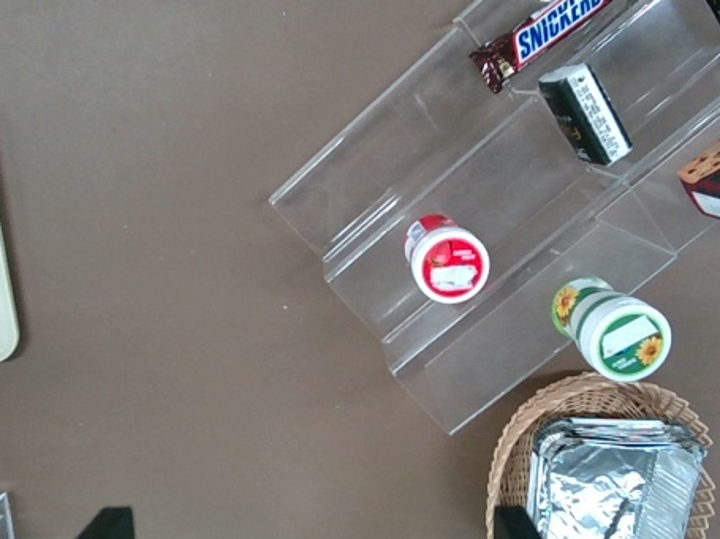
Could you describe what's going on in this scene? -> A clear stepped stand sits at an angle on a brown surface, holding a few small packaged goods such as a chocolate bar, a dark box and white tubs with coloured labels. Near its lower edge is a wicker basket with something silvery and shiny inside. The left side of the surface is mostly empty.
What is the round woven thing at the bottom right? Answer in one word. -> Basket
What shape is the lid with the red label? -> It is round.
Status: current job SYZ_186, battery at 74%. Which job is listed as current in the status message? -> The current job is SYZ_186.
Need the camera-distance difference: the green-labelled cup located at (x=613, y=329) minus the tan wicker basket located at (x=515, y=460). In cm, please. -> About -27.3 cm.
